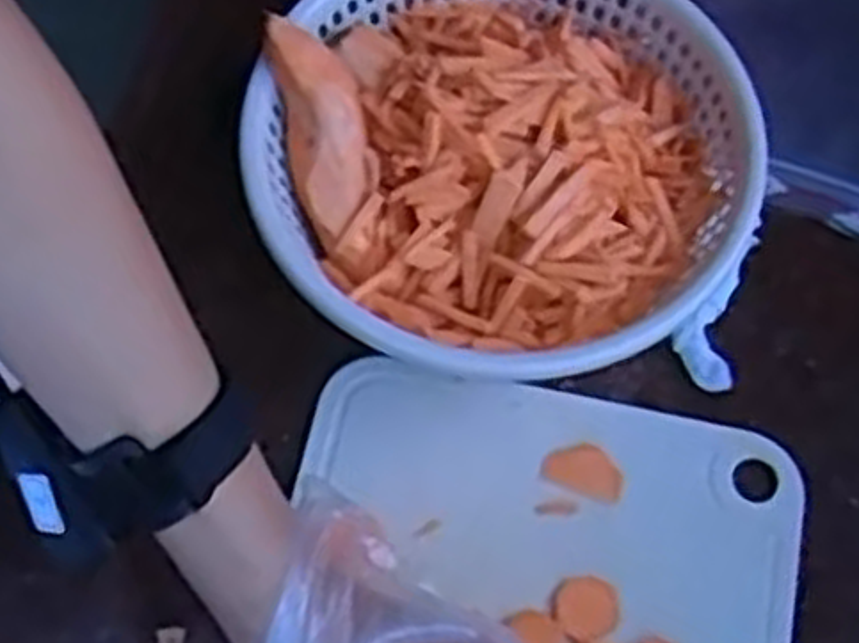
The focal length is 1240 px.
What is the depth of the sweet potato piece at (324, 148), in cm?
53.5
